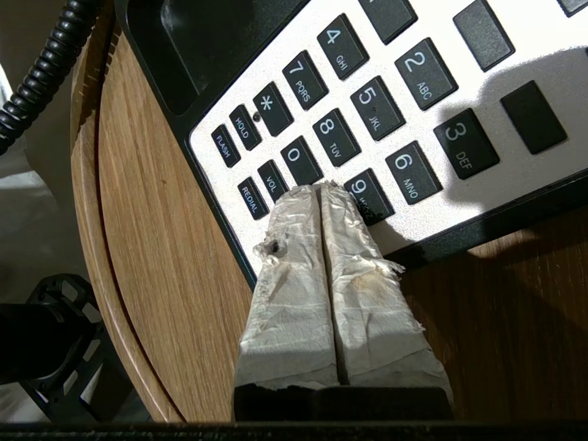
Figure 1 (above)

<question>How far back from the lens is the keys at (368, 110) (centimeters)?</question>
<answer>approximately 10.7 cm</answer>
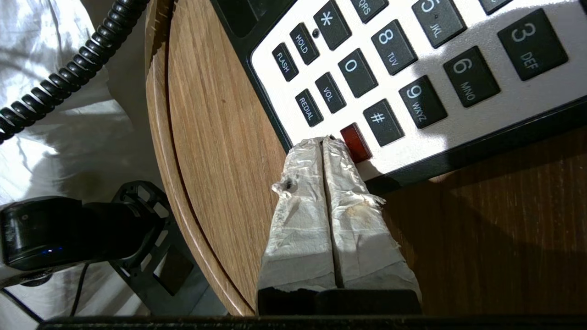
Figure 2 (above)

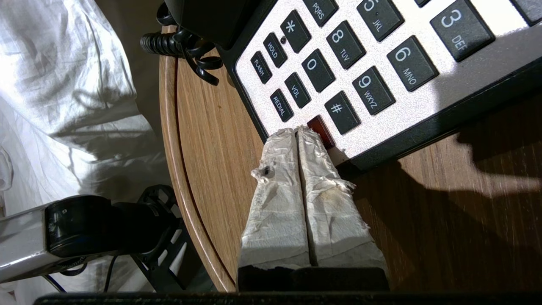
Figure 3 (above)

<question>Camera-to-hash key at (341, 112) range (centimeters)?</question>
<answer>approximately 10.6 cm</answer>
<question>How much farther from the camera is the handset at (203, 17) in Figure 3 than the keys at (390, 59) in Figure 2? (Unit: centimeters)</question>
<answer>3.1 cm</answer>
